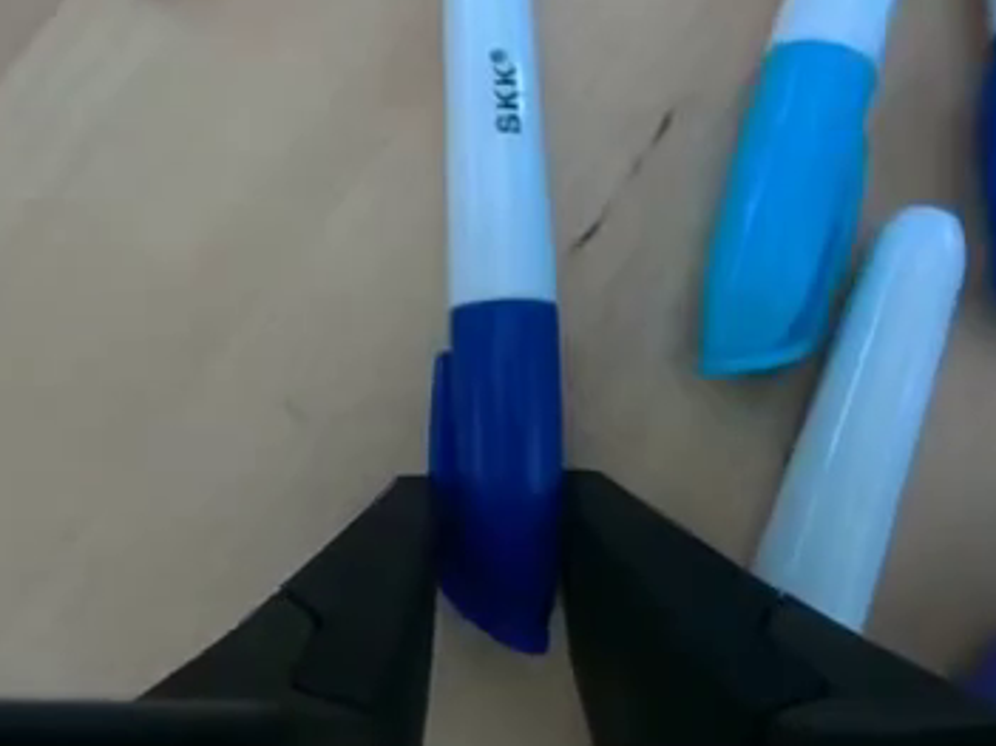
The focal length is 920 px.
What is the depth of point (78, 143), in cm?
11.0
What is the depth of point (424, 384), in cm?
10.4
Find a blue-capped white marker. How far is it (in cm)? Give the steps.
Pixel: (781, 248)
Opposite edges: (755, 92), (863, 115)
Size in pixels = sqrt((863 - 755)^2 + (115 - 92)^2) = 110 px
Real size ≈ 1.2 cm
Depth = focal length * real size / size in pixels = 920 * 1.2 / 110 = 10.0 cm
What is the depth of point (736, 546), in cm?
10.0
